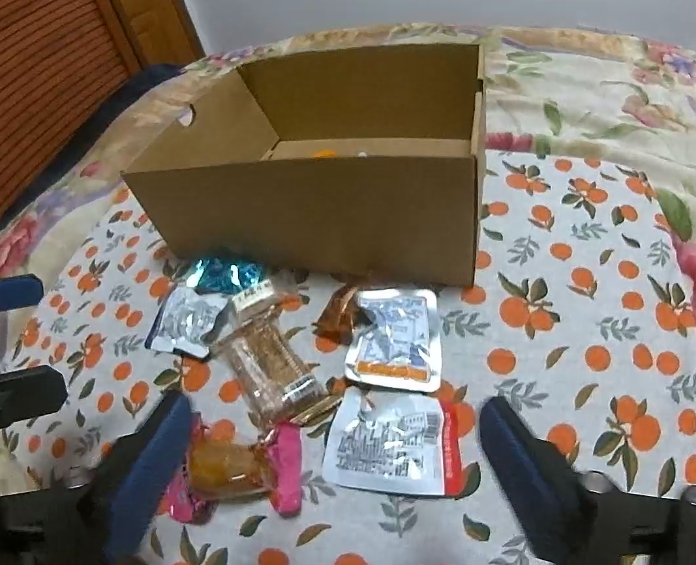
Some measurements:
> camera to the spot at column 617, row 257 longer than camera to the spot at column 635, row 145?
No.
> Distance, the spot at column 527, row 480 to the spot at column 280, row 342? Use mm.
234
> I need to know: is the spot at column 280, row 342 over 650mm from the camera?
No.
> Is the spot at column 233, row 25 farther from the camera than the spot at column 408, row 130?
Yes.
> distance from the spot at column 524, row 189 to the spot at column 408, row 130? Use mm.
166
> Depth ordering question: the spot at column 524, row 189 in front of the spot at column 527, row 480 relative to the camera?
No.
